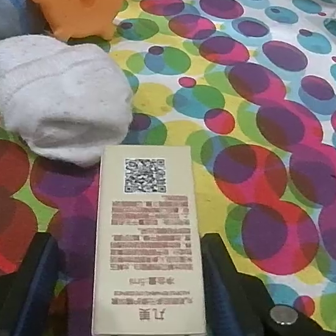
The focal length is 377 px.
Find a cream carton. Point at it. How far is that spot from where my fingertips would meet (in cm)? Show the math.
Where the fingertips would meet: pixel (129, 253), depth ≈ 12.9 cm
Cream carton: pixel (149, 252), depth ≈ 10.0 cm
Forward = object depth - fingertip depth = 10.0 - 12.9 = -2.9 cm
Right of the fingertips ≈ 0.5 cm
Down from the fingertips ≈ -0.8 cm
Distance = sqrt(forward^2 + right^2 + down^2) = sqrt((-2.9)^2 + 0.5^2 + (-0.8)^2) = 3.0 cm
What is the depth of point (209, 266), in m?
0.10
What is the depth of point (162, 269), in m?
0.10
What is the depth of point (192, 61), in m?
0.19
